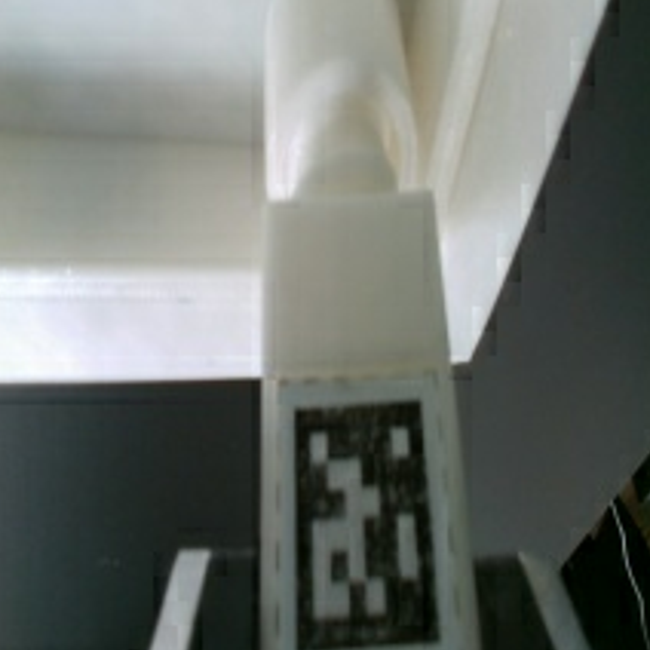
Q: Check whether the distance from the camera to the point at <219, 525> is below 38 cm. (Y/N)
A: Y.
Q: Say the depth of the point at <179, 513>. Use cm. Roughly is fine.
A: The camera is 23 cm from the point at <179, 513>.
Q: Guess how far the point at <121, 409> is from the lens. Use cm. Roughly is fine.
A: That's 19 cm.
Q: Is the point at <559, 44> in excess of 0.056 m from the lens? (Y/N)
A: Y.
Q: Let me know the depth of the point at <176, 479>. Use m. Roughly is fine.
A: I'd say 0.22 m.
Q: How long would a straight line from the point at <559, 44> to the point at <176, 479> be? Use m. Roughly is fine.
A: Close to 0.18 m.
